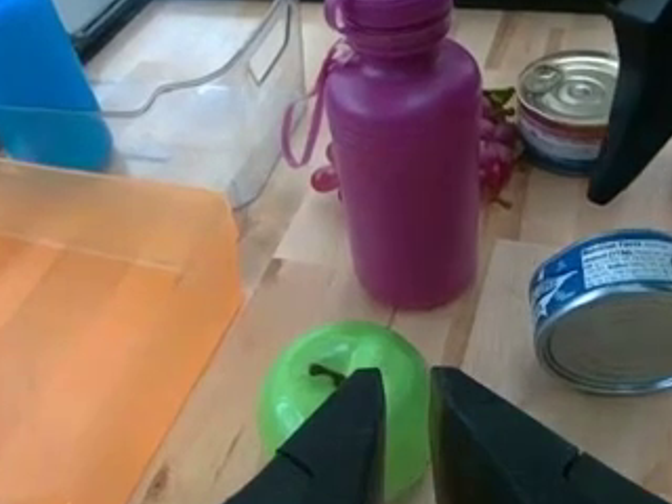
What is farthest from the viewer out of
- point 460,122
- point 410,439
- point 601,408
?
point 601,408

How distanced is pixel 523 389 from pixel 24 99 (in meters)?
0.364

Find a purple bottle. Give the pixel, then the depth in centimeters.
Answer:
(404,131), 29.9 centimeters

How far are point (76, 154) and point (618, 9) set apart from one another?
0.375m

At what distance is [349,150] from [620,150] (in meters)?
0.117

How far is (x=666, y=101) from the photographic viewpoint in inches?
10.96

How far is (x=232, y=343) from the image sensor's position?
38.7 centimetres

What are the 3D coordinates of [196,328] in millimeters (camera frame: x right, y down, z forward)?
(-73, 40, 356)

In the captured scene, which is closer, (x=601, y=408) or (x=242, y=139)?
(x=601, y=408)

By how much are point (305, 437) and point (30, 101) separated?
44.6 cm

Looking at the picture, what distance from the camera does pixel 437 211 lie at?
33.3cm

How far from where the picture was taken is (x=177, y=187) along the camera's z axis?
380 mm

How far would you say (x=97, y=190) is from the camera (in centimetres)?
40.8

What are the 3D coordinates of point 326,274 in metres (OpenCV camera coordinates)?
(-0.006, 0.014, 0.414)

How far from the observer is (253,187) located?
1.568 feet

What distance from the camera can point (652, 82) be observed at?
270 mm

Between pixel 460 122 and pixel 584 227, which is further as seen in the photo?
pixel 584 227

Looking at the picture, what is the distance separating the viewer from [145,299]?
41.9 cm
